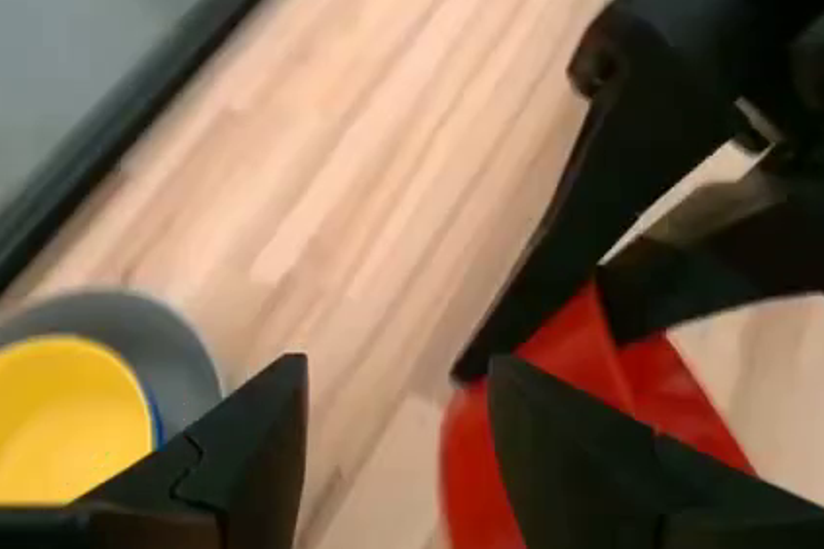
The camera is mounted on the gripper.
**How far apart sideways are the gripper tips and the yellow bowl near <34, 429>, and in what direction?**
About 172 mm left, I think.

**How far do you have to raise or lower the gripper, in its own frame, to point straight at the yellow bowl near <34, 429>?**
Estimate: 129 mm down.

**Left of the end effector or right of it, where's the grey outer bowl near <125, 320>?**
It's left for the grey outer bowl near <125, 320>.

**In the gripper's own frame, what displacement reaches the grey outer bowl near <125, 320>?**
The gripper should go 121 mm left, 72 mm down and 193 mm forward.

